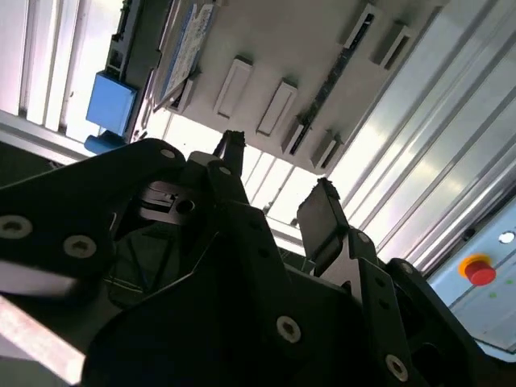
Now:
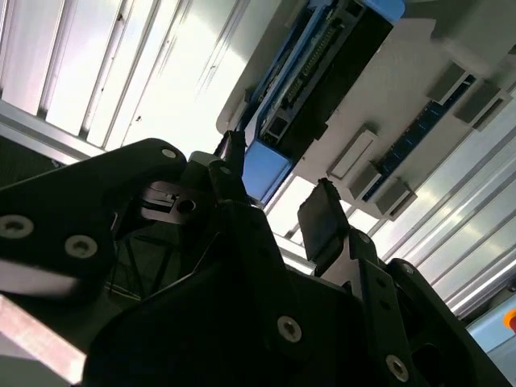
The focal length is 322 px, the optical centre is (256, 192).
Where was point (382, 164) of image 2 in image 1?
[307, 117]
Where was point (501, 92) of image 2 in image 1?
[405, 29]
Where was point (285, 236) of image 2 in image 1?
hidden
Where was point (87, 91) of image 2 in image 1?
[16, 72]
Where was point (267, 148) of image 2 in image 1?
[107, 82]
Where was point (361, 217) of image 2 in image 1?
[300, 174]
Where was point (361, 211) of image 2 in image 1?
[299, 168]
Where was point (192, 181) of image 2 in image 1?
on the gripper
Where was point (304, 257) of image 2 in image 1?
hidden
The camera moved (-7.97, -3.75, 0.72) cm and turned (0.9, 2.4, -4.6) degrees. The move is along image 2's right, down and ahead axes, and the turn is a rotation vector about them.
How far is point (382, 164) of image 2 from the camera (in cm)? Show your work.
Same point in image 1: (307, 117)
Lens distortion: small
Corrected for the turn = (307, 117) rotated by (-0.9, -2.4, 4.6) degrees = (299, 126)
Parallax in x = 299 - 382 = -83 px
Pixels from centre = 299 - 256 = 43 px
Depth = (focal length · move right - pixels from centre · move ahead) / parallax = (322 · (-7.97) - 43 · 0.72) / (-83) = (-2566.34 - 30.96) / (-83) = -2597.3 / (-83) = 31.3 cm
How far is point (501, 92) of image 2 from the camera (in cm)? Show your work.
Same point in image 1: (405, 29)
Lens distortion: small
Corrected for the turn = (405, 29) rotated by (-0.9, -2.4, 4.6) degrees = (400, 50)
Parallax in x = 400 - 501 = -101 px
Pixels from centre = 400 - 256 = 144 px
Depth = (focal length · move right - pixels from centre · move ahead) / parallax = (322 · (-7.97) - 144 · 0.72) / (-101) = (-2566.34 - 103.68) / (-101) = -2670.02 / (-101) = 26.4 cm
